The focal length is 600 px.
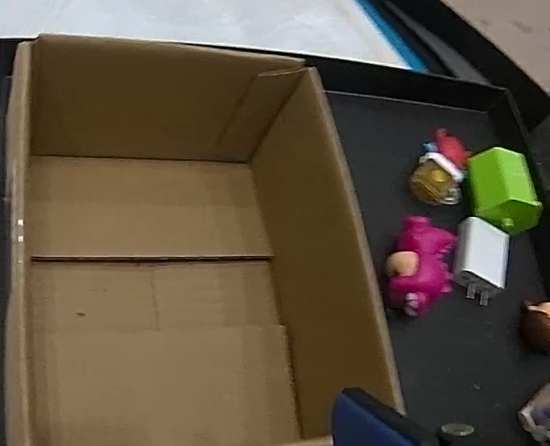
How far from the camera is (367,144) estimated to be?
0.441m

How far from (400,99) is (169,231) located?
0.781 feet

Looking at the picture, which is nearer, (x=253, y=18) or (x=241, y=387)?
(x=241, y=387)

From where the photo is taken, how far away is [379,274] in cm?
38.9

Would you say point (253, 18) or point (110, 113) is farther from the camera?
point (253, 18)

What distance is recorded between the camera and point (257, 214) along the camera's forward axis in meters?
0.363

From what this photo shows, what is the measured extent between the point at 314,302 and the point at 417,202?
0.524 feet

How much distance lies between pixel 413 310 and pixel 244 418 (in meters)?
0.127

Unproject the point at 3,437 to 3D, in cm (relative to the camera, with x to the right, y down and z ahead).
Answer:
(-12.8, 10.5, 25.9)

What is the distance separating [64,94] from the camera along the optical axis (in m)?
0.295

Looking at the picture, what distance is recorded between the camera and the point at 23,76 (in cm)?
24.7

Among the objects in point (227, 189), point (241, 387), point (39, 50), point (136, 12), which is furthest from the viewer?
point (136, 12)

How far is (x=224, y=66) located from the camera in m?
0.309

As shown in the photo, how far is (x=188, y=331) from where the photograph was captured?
0.315m

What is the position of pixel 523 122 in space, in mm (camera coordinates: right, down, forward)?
(255, -101, 570)

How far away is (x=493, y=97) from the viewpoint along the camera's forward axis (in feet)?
1.632

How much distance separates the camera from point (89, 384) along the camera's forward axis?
0.282 meters

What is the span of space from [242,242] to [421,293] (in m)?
0.113

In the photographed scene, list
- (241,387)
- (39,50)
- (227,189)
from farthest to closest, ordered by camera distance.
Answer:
(227,189), (241,387), (39,50)

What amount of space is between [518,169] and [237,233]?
0.728ft

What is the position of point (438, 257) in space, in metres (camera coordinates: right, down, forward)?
(0.107, 0.021, 0.382)

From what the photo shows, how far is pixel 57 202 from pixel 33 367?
3.73 inches

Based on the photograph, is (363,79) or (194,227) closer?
(194,227)
